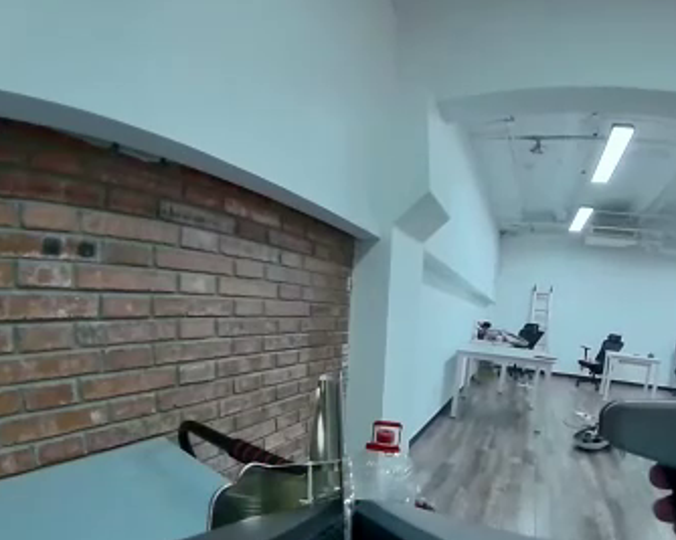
> Less than 0.2 metres from the camera: is that where pixel column 201, row 518 is?
no
> Less than 2.3 metres from the camera: is that where pixel column 498, row 235 is?
no
> Less than 0.42 metres from the camera: is that where pixel column 108, row 314 is?
no
> Less than 1 metre from the camera: is that where pixel column 440, row 429 is?
no
> Less than 2 metres from the camera: is that where pixel column 411, row 292 is?
yes
> Less than 2 metres from the camera: is that where pixel column 239, row 381 is?
yes
> How far is pixel column 464, row 251 from where the picture was taken?
2.88 metres
